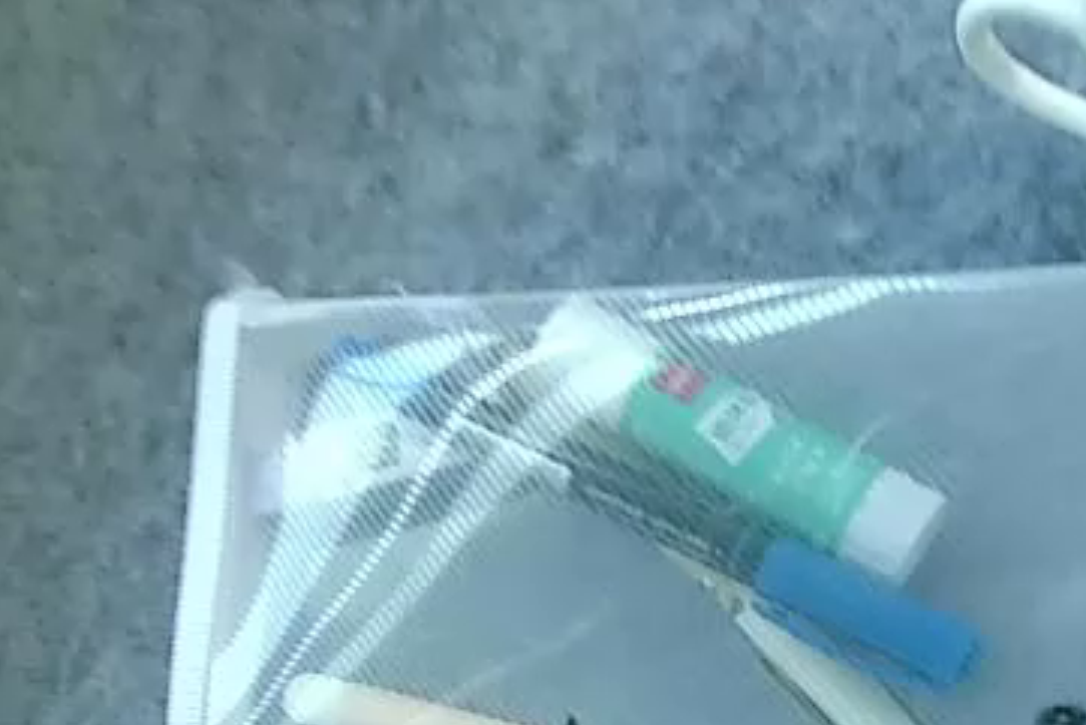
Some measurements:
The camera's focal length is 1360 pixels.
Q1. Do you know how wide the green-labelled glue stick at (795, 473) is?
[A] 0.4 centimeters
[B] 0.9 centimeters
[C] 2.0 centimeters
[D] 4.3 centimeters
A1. [C]

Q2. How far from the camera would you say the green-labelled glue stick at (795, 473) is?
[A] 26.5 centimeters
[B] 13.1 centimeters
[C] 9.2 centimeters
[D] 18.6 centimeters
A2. [A]

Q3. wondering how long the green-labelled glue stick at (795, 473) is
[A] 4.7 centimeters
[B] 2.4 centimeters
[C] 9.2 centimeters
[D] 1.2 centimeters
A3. [C]

